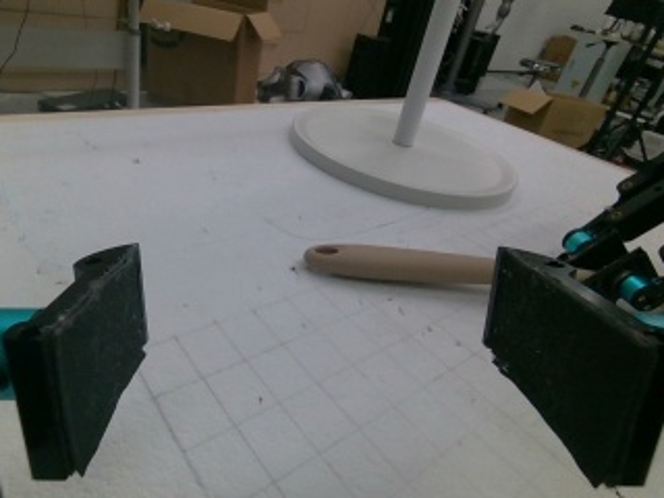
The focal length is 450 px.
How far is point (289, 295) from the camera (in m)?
0.226
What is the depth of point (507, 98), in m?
2.643
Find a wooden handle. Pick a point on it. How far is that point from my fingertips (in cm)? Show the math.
Where the fingertips would meet: pixel (310, 278), depth ~ 11.4 cm
Wooden handle: pixel (397, 264), depth ~ 24.1 cm
Forward = object depth - fingertip depth = 24.1 - 11.4 = 12.7 cm
Right of the fingertips ~ 5.8 cm
Down from the fingertips ~ 0.1 cm
Distance = sqrt(forward**2 + right**2 + down**2) = sqrt(12.7**2 + 5.8**2 + 0.1**2) = 14.0 cm
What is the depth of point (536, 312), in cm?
8.6
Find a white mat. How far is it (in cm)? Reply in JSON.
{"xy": [144, 185], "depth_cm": 29.8}
